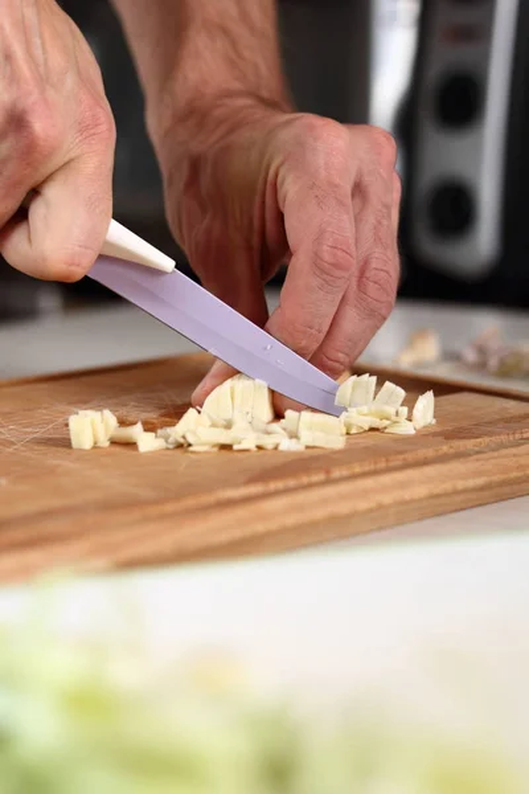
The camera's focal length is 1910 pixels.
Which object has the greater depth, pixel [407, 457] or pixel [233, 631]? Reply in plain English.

Pixel [407, 457], by depth.

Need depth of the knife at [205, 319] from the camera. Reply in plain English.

It's roughly 33.5 in from the lens.

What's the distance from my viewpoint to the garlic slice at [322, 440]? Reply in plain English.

31.2 in.

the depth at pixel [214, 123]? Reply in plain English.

39.4 in or so.

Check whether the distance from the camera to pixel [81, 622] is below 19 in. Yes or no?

no

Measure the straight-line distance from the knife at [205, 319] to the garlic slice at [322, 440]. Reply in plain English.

Around 3.7 in.

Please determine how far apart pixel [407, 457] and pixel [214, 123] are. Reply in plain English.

I get 11.5 in.

